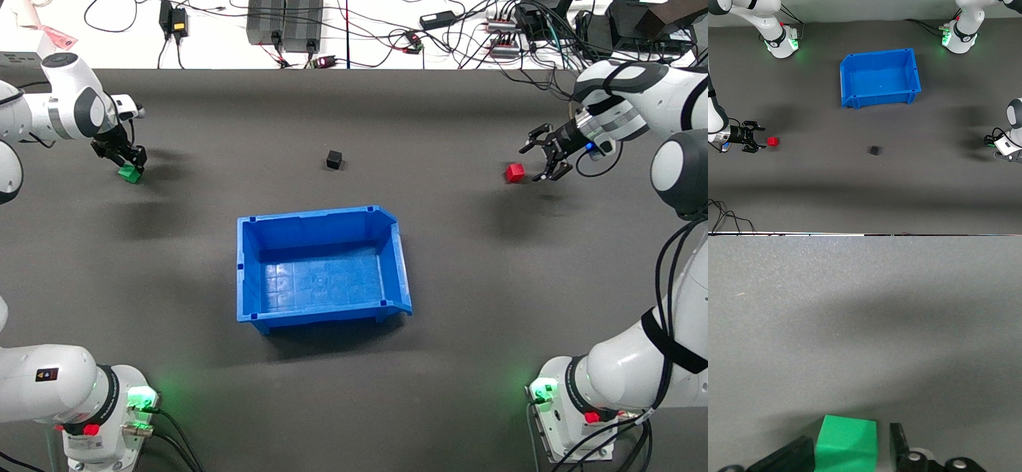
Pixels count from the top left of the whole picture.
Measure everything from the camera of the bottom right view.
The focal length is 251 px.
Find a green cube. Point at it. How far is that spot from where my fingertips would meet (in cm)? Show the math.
Where the fingertips would meet: at (851, 448), depth ≈ 16.4 cm
Green cube: at (846, 463), depth ≈ 13.8 cm
Ahead = object depth − fingertip depth = 13.8 − 16.4 = -2.6 cm
Right of the fingertips ≈ -0.1 cm
Down from the fingertips ≈ -0.2 cm
Total distance = √(ahead² + right² + down²) = √((-2.6)² + (-0.1)² + (-0.2)²) = 2.6 cm
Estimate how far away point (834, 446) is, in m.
0.137
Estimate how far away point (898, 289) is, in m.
0.145
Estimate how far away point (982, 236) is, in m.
0.139
